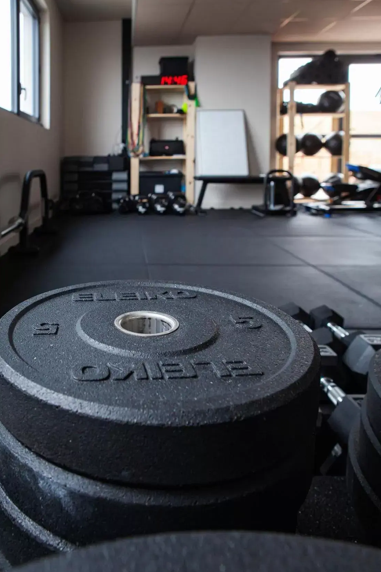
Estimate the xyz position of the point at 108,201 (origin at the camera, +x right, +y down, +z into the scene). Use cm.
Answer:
(-111, -113, 669)

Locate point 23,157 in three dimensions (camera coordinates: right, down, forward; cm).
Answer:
(-136, -104, 404)

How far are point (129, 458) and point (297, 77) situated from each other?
717 centimetres

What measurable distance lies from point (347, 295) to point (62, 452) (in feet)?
6.25

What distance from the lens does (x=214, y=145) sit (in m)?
6.86

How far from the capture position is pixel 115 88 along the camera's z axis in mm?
7237

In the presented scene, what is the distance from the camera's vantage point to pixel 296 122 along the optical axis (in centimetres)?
868

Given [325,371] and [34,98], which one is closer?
[325,371]

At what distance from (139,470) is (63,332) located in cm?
27

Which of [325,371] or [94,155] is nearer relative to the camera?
[325,371]

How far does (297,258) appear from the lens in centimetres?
311

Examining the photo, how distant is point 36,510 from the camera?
503 mm

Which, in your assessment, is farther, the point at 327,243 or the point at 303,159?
the point at 303,159

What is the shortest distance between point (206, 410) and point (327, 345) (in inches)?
38.9

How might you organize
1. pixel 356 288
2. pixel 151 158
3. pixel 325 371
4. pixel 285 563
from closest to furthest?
pixel 285 563 < pixel 325 371 < pixel 356 288 < pixel 151 158

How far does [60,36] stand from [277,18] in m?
2.89

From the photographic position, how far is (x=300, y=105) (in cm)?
708

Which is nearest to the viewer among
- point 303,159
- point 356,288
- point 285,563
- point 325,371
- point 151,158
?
point 285,563

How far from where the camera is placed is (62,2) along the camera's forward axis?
20.3 feet

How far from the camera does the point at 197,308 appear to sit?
2.49ft

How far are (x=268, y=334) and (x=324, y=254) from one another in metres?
2.74

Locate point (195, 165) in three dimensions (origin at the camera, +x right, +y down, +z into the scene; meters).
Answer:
(0.07, -1.72, 7.06)

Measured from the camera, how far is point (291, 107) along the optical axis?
6840 mm
